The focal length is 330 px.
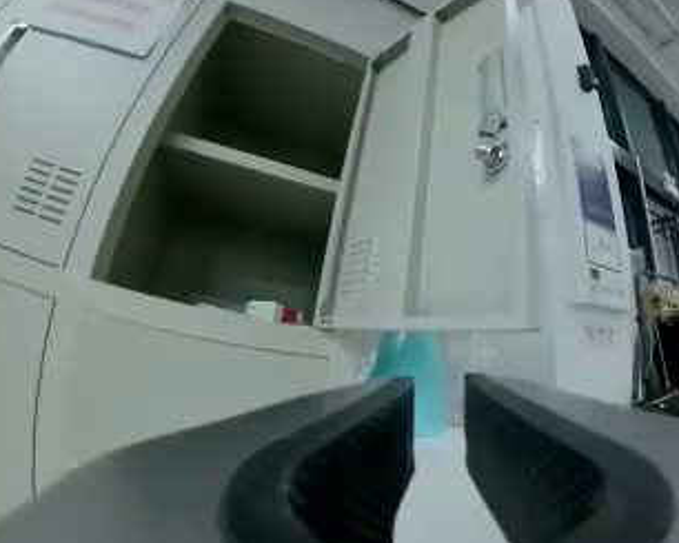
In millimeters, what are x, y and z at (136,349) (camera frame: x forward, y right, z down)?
(328, -202, 79)

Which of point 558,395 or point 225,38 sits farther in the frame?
point 225,38

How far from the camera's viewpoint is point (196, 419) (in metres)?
0.332

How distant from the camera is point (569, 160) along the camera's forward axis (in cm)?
127.7

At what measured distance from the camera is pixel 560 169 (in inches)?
49.41

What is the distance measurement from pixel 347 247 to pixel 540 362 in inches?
17.00

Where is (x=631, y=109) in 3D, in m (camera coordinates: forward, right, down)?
(2.531, 3.219, -1.793)

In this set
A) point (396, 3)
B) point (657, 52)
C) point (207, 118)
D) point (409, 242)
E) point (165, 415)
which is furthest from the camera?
point (657, 52)

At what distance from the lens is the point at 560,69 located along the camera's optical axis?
1460mm

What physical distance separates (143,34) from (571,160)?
1667 mm

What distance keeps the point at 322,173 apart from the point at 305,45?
0.351 meters

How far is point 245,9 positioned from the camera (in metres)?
0.425

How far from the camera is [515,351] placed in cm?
53.3

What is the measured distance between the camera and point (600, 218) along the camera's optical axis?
4.144 feet

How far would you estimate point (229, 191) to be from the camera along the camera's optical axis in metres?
0.550

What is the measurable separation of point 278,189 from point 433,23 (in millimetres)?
325

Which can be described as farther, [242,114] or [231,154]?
[242,114]

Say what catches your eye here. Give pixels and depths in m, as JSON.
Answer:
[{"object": "open door", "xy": [444, 165], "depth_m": 0.286}]
